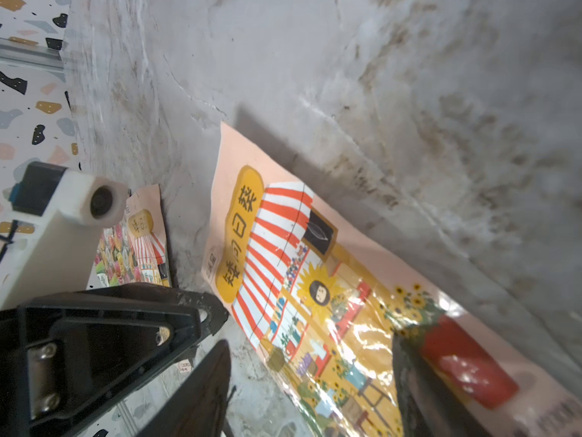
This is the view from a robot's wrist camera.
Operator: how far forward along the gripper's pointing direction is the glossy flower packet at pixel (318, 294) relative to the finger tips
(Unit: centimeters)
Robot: 2.4cm from the fingertips.
